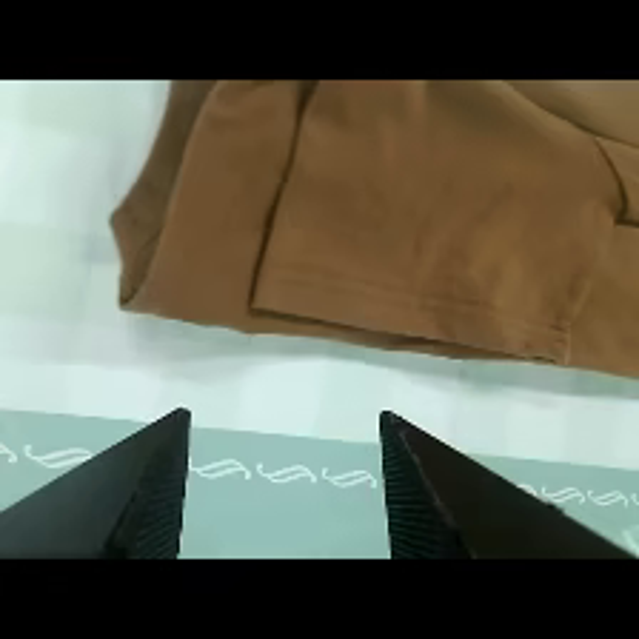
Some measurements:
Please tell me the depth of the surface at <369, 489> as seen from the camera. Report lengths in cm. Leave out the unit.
34.6
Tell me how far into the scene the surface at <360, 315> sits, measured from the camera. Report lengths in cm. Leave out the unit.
33.1
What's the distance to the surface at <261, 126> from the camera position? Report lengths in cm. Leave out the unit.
30.5
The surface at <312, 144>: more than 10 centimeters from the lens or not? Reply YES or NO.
YES
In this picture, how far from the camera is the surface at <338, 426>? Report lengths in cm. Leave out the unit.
33.9
